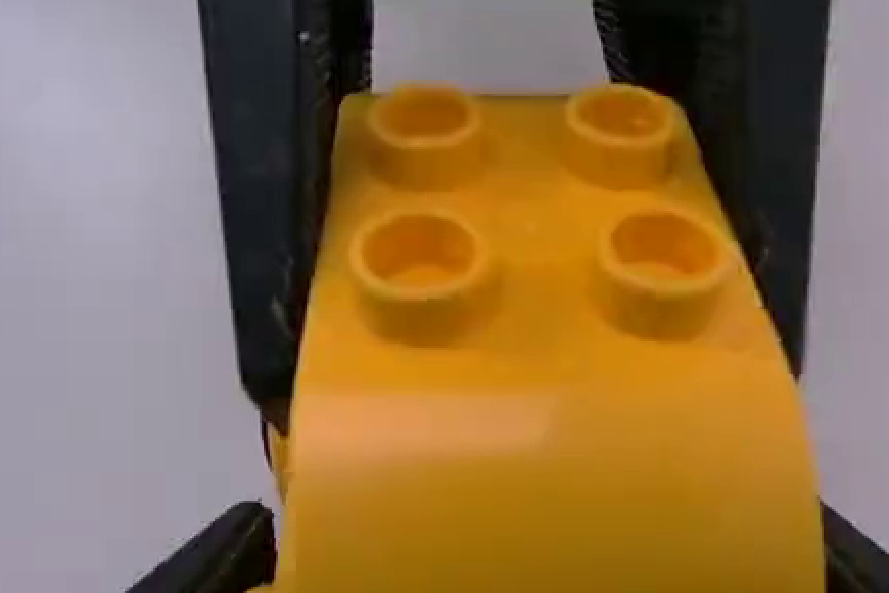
<question>fingertips—the yellow block at [554, 518] distance?</question>
<answer>1.8 in</answer>
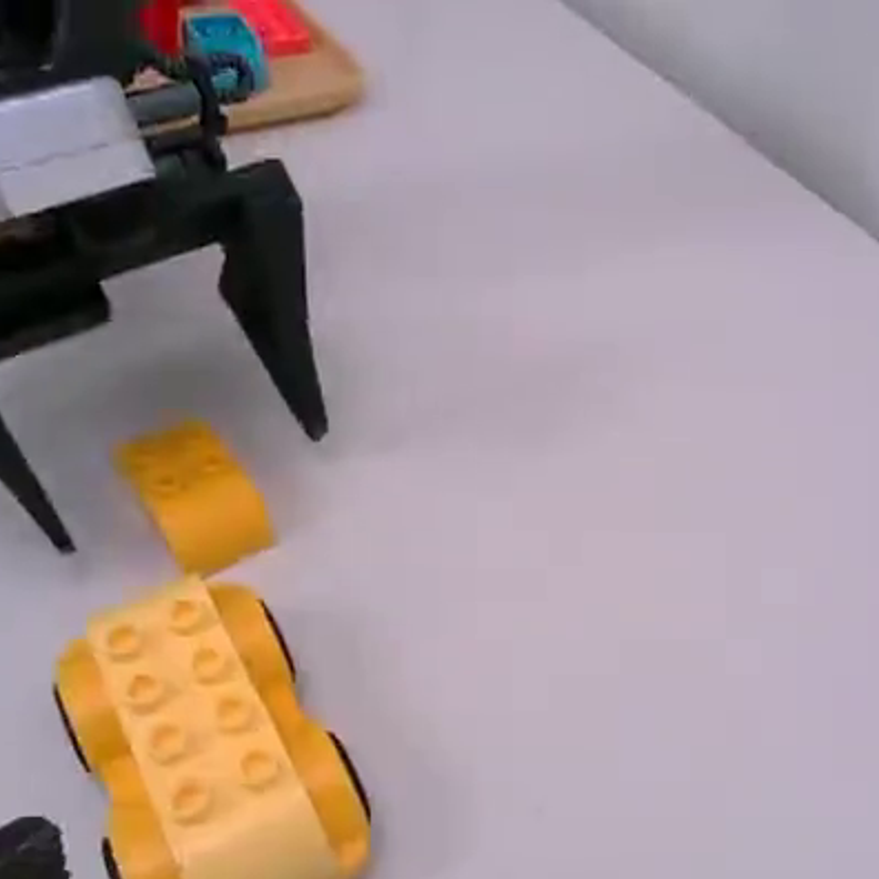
<question>fingertips—the block at [203, 504] distance?</question>
<answer>8.2 in</answer>
